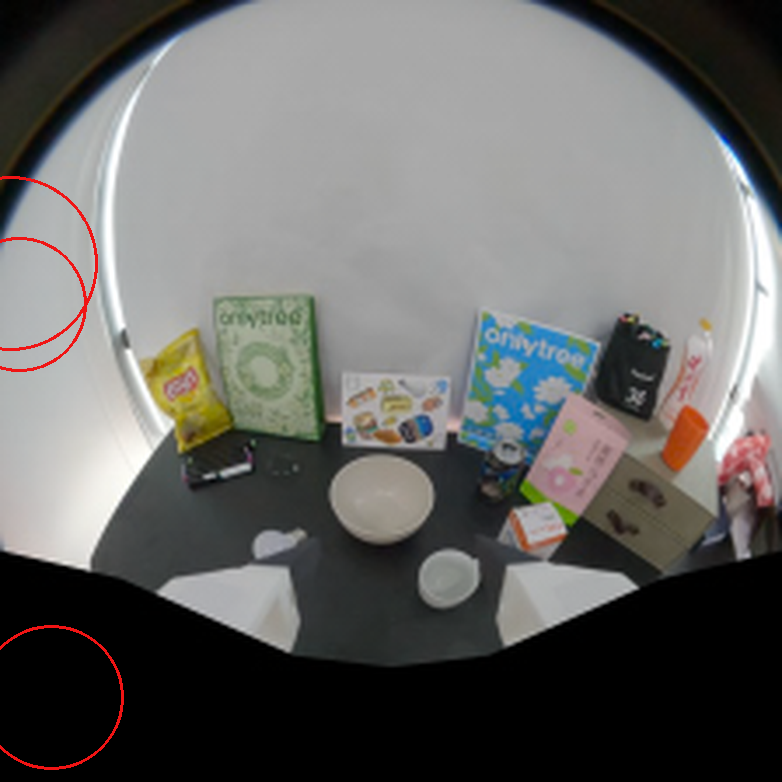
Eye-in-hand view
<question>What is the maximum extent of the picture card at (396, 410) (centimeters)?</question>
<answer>Approx. 20 centimeters</answer>
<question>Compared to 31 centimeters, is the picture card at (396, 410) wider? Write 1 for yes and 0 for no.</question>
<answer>0</answer>
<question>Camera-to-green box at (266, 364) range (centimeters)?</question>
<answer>Approx. 53 centimeters</answer>
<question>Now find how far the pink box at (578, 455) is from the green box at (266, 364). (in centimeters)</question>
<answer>Approx. 57 centimeters</answer>
